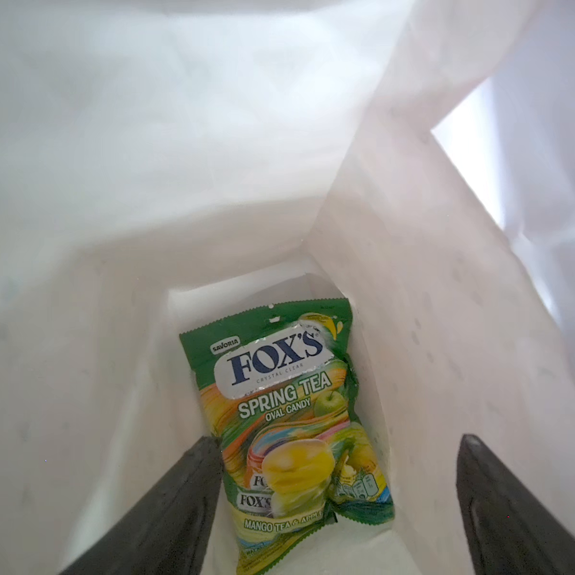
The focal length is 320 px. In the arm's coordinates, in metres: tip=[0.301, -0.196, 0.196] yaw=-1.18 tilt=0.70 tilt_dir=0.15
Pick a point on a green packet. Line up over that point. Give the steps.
Green packet: at (277, 384)
Spot straight below the gripper: (292, 390)
Error right in the image ≈ -0.011 m
Error up in the image ≈ 0.004 m
Image right, in the arm's axes = (cos(yaw), sin(yaw)) = (cos(-1.18), sin(-1.18)) = (0.381, -0.925)
Image up, in the arm's axes = (-sin(yaw), cos(yaw)) = (0.925, 0.381)
Move = error right × image right + error up × image up = -0.011 × (0.381, -0.925) + 0.004 × (0.925, 0.381) = (0.000, 0.012) m
New position = tip + move = (0.301, -0.196) + (0.000, 0.012) = (0.301, -0.184) m
Distance to move = √(0.000² + 0.012²) = 0.012 m
Lined up before the move (within 0.02 m)? 0.012 < 0.02, so yes
